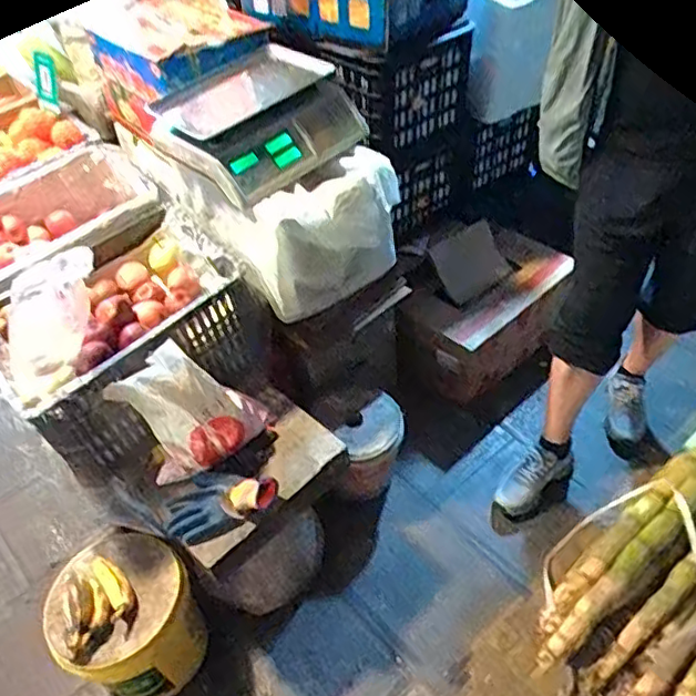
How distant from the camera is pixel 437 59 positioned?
1.568 m

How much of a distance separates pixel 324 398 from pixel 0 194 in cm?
86.3

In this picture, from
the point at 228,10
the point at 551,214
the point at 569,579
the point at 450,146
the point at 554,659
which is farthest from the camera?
the point at 551,214

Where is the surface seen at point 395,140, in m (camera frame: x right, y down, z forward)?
(0.115, -0.507, 1.629)

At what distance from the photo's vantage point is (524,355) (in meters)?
1.874

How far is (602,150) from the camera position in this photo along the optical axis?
1.330m

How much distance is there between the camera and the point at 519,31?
66.62 inches

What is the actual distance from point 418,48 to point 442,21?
8.7cm

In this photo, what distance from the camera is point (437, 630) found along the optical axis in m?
1.453

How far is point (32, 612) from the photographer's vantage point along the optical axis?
1534 millimetres

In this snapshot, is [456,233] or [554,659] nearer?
[554,659]

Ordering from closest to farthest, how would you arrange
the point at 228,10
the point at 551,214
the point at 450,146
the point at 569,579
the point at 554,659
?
the point at 554,659, the point at 569,579, the point at 228,10, the point at 450,146, the point at 551,214

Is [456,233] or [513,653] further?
[456,233]

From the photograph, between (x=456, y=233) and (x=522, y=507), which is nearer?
(x=522, y=507)

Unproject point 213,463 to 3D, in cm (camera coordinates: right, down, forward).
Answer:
(-27.7, 23.8, 137.1)

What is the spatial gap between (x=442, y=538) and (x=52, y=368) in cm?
95.1

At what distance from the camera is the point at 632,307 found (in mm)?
1480

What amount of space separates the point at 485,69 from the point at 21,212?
3.847 ft

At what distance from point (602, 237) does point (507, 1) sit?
66.1cm

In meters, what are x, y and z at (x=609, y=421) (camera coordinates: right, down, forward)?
(0.670, 0.189, 1.712)

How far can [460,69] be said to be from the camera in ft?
5.400

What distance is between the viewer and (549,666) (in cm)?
127.8

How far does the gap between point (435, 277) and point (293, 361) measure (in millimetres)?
573
